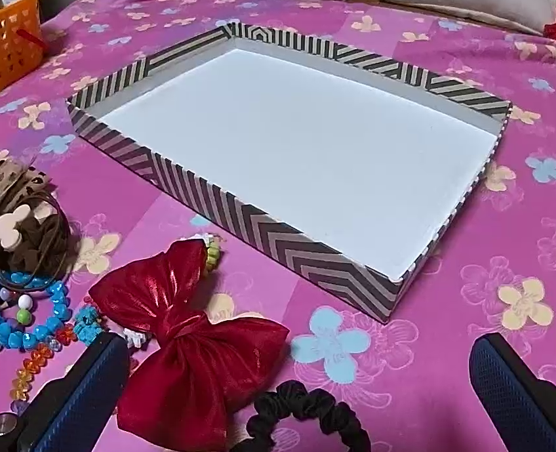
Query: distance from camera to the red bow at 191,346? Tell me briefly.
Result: Around 0.171 m.
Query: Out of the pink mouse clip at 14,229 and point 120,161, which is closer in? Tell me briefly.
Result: Closer: the pink mouse clip at 14,229
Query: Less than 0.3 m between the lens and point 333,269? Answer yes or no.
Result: yes
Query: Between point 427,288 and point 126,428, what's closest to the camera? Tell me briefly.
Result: point 126,428
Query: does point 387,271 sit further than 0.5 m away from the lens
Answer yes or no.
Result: no
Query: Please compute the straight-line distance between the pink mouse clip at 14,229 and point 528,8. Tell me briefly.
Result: 0.936 m
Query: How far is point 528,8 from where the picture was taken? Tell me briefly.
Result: The depth is 0.644 m.
